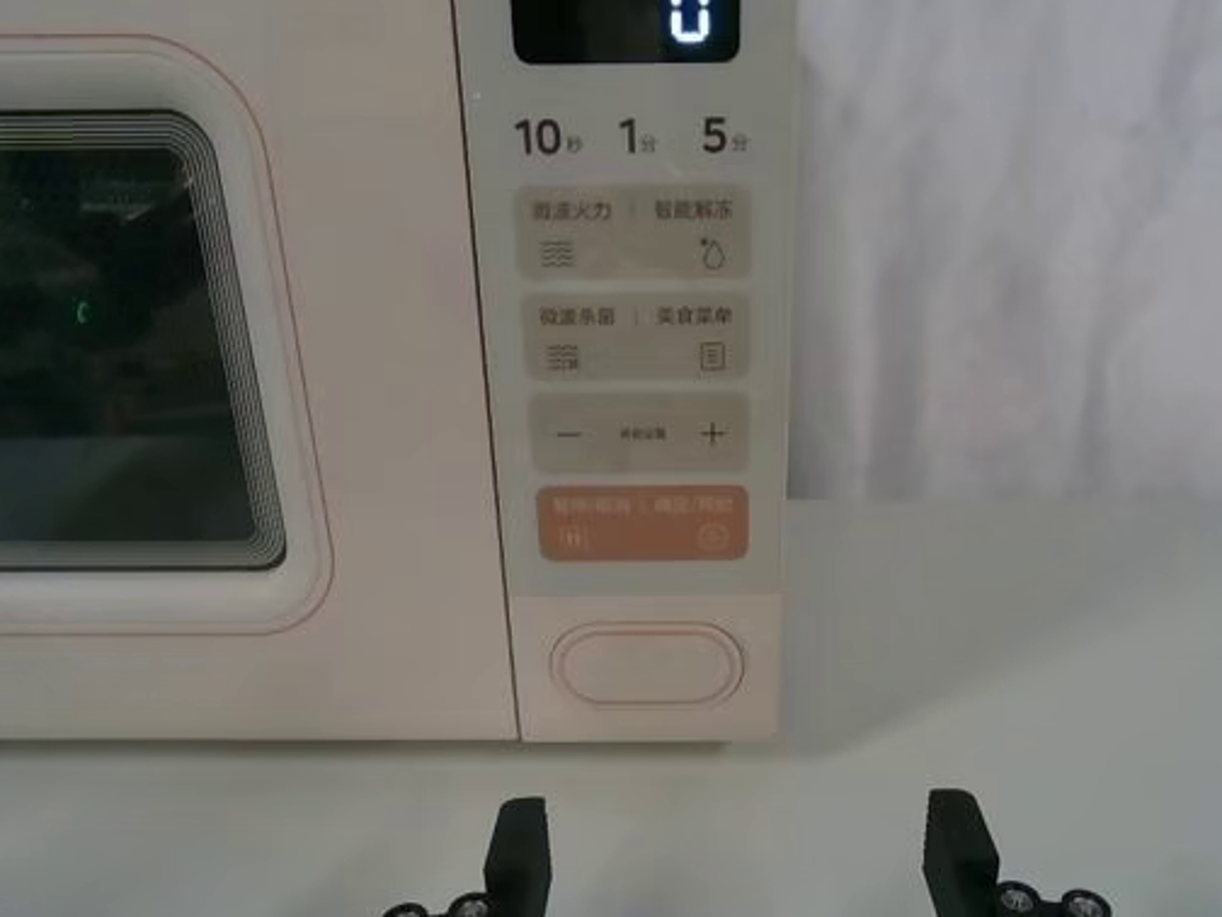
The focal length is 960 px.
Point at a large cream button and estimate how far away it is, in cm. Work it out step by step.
Position in the image: (648, 663)
Opposite edges: (554, 665), (743, 665)
Size in pixels = 743 − 554 = 189 px
Physical size ≈ 5.7 cm
Depth = focal length × physical size ÷ size in pixels = 960 × 5.7 ÷ 189 = 29.0 cm
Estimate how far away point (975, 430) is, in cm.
57.1
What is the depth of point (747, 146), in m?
0.229
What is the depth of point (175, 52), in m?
0.222
